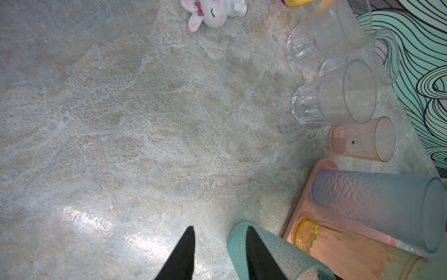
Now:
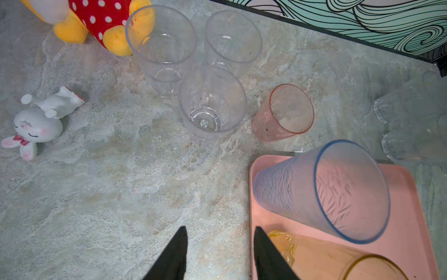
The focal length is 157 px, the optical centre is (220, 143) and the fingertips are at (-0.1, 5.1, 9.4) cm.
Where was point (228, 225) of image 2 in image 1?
[284, 192]
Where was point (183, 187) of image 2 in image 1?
[270, 141]
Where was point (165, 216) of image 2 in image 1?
[251, 152]
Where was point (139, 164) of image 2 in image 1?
[253, 99]
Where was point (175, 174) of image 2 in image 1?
[271, 127]
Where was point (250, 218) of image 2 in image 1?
[299, 198]
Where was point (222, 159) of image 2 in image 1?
[302, 141]
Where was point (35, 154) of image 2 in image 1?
[196, 29]
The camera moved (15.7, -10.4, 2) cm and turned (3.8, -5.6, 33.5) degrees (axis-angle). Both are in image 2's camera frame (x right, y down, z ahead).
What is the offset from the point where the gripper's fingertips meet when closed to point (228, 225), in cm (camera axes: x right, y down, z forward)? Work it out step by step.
Same point in image 1: (284, 192)
Lens distortion: small
Without the rotation = (284, 192) rotated by (-3.8, 5.6, -33.5) degrees = (324, 155)
Disparity in x = 324 - 228 = 96 px
Pixels from centre = 324 - 220 = 104 px
Depth = (focal length * move right - pixels from centre * move ahead) / disparity = (157 * 15.7 - 104 * 2) / 96 = (2464.9 - 208) / 96 = 2256.9 / 96 = 23.5 cm
Right of the camera ~ 1.3 cm
Down from the camera ~ 11.4 cm
From the fingertips = (right, down, depth) - fingertips = (1.3, 11.4, 23.5) - (-0.1, 5.1, 9.4) = (1.4, 6.3, 14.1) cm
Between the fingers? no
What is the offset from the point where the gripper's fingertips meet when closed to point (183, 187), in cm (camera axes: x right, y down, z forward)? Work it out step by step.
Same point in image 1: (270, 141)
Lens distortion: small
Without the rotation = (270, 141) rotated by (-3.8, 5.6, -33.5) degrees = (280, 118)
Disparity in x = 280 - 183 = 97 px
Pixels from centre = 280 - 220 = 60 px
Depth = (focal length * move right - pixels from centre * move ahead) / disparity = (157 * 15.7 - 60 * 2) / 97 = (2464.9 - 120) / 97 = 2344.9 / 97 = 24.2 cm
Right of the camera ~ -5.7 cm
Down from the camera ~ 6.3 cm
From the fingertips = (right, down, depth) - fingertips = (-5.7, 6.3, 24.2) - (-0.1, 5.1, 9.4) = (-5.6, 1.2, 14.8) cm
Between the fingers? no
